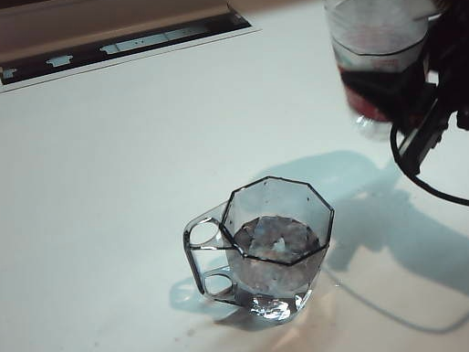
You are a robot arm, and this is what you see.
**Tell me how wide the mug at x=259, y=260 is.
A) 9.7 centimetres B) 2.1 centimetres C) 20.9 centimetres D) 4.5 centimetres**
A

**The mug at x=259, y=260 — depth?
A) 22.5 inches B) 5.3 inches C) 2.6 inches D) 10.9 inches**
D

